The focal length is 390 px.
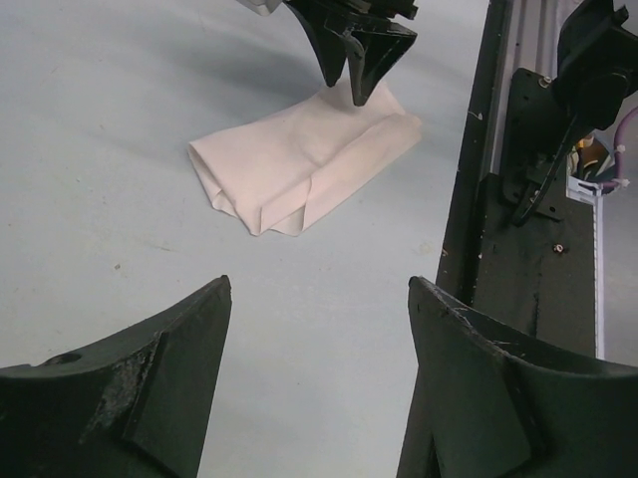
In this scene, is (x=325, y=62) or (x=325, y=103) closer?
(x=325, y=62)

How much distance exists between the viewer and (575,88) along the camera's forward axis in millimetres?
328

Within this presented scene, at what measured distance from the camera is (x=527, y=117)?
1.340ft

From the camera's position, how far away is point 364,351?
0.309 m

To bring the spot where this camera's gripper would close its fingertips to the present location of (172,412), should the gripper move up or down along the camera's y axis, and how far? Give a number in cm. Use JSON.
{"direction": "down", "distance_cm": 2.4}

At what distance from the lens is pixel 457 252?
0.370m

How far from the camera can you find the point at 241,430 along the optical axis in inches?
10.63

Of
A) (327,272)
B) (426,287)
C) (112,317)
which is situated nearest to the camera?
(426,287)

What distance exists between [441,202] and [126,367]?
0.348 metres

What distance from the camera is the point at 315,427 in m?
0.280

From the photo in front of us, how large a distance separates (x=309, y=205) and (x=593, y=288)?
27.9 centimetres

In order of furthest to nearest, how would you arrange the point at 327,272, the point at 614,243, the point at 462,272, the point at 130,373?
the point at 614,243
the point at 462,272
the point at 327,272
the point at 130,373

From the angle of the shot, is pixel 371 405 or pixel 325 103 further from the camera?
pixel 325 103

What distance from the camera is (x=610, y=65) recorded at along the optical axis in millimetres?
306

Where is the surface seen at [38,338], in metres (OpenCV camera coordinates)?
(-0.198, 0.067, 0.268)

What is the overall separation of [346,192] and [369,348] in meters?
0.141

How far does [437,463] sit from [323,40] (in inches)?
14.12

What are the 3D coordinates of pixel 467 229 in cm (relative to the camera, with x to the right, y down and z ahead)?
(14.3, -1.2, 38.4)

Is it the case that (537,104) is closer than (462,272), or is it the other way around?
(462,272)

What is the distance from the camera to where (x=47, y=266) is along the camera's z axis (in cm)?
28.7

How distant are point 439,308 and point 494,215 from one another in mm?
303

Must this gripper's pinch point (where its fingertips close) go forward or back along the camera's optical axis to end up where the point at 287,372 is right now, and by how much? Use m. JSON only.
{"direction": "forward", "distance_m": 0.142}

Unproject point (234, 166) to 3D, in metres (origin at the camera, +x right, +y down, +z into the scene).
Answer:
(-0.078, -0.067, 0.347)

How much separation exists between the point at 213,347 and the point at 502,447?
0.295 ft

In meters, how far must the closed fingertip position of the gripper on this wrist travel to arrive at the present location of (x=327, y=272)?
0.180

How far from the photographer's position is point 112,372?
6.8cm

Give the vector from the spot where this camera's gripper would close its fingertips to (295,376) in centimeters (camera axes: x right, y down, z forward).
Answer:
(-1.8, 8.3, 14.2)
